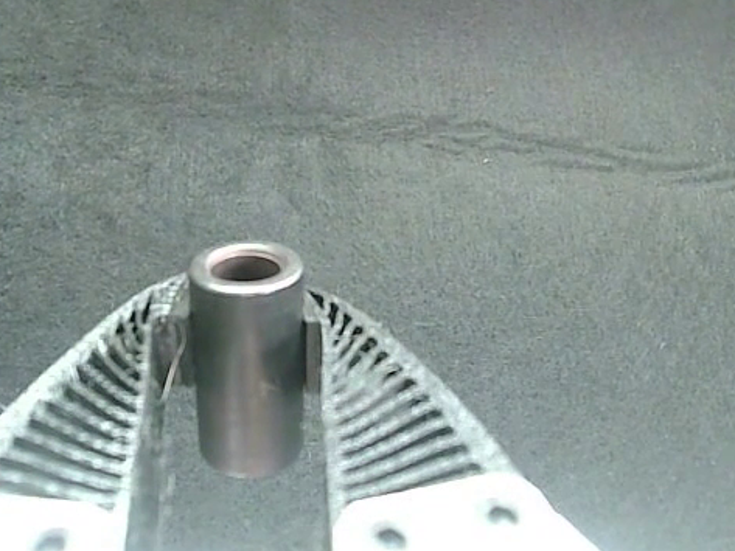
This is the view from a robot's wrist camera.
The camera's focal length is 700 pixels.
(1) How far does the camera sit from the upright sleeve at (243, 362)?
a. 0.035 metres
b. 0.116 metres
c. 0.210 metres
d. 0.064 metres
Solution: b
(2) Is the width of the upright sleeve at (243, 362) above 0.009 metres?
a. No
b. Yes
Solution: b
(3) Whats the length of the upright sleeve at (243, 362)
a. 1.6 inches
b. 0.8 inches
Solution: a
